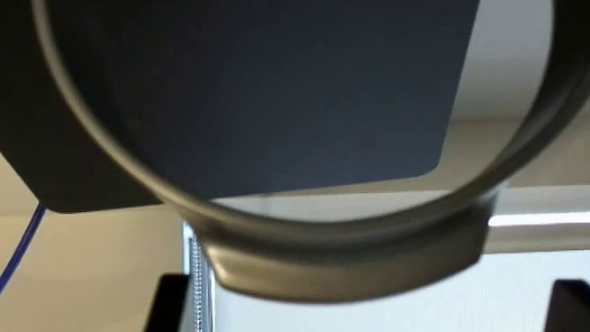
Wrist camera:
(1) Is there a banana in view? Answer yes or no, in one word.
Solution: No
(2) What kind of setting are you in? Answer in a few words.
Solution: Indoors, near a window with a blind
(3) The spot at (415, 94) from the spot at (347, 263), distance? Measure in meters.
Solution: ~0.154 m
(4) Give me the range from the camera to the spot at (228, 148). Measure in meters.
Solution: ~0.297 m
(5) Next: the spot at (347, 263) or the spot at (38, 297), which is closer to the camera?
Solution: the spot at (347, 263)
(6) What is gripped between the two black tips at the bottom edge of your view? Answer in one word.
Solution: Nothing
